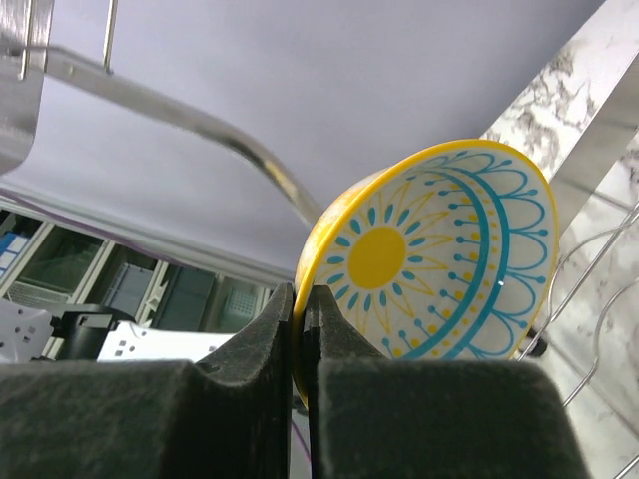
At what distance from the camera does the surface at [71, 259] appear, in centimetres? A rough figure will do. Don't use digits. Two hundred three centimetres.
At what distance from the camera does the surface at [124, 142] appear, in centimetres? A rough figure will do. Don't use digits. Fifty-four centimetres.
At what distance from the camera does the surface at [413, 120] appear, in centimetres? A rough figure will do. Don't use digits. Forty-nine centimetres.
